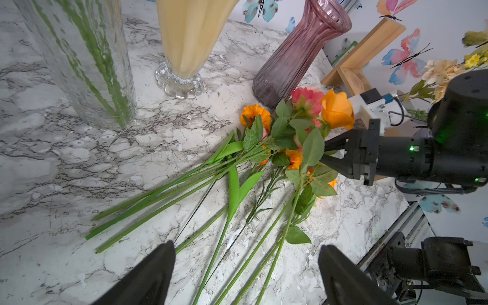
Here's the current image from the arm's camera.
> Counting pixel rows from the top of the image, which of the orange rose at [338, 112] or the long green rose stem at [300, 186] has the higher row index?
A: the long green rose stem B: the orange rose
A
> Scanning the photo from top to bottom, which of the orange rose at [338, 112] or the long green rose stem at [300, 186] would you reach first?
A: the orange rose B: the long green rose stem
A
